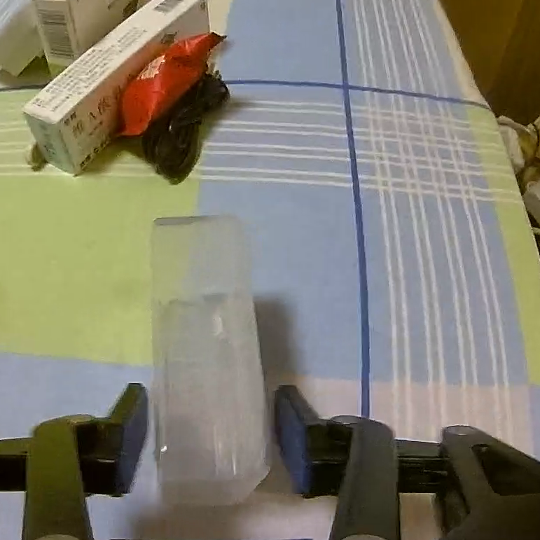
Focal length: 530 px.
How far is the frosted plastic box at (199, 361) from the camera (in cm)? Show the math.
Actual size ≈ 2.7 cm
Opposite edges: (153, 364), (260, 358)
Size in pixels = √((260 − 153)² + (364 − 358)²) = 107 px
Depth = focal length × actual size ÷ size in pixels = 530 × 2.7 ÷ 107 = 13.4 cm
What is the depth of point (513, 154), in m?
0.62
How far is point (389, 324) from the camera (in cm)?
20.9
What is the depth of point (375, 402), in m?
0.19
